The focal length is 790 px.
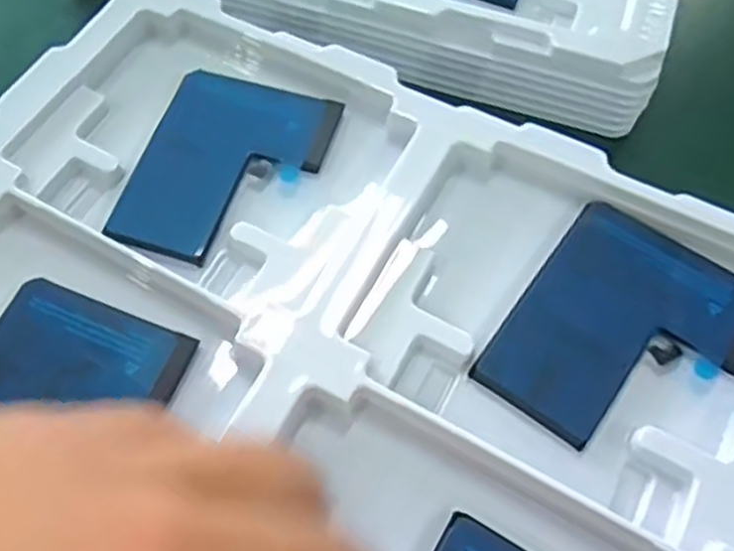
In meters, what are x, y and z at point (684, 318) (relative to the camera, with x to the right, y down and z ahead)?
(0.091, 0.011, 0.250)

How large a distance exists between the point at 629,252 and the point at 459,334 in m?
0.062

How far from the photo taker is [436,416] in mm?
230

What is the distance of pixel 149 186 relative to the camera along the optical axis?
258 millimetres

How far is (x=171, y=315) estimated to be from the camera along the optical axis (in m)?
0.237

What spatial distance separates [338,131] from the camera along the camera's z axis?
27.9 centimetres

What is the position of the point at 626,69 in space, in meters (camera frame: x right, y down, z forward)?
(0.102, -0.083, 0.330)

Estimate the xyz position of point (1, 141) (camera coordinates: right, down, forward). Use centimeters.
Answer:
(-12.6, -4.6, 25.5)

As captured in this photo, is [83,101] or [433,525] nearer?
[433,525]

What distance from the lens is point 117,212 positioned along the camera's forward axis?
25.3 centimetres

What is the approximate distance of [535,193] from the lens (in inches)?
10.83

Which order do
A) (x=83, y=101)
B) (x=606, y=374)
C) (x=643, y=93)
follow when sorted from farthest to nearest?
(x=643, y=93) → (x=83, y=101) → (x=606, y=374)

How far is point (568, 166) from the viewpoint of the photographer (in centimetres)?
27.3

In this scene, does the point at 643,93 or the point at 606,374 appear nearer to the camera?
the point at 606,374

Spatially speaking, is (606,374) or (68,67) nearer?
(606,374)

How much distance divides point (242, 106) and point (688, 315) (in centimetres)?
15.7

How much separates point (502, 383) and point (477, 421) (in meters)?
0.013

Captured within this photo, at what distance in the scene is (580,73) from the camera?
0.335m

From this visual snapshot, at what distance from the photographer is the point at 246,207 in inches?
10.28

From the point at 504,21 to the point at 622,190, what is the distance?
4.07 inches

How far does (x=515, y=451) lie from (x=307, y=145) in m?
0.118

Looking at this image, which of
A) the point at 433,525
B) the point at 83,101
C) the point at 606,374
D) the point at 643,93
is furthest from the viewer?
the point at 643,93

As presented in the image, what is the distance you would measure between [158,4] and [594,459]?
0.709 ft
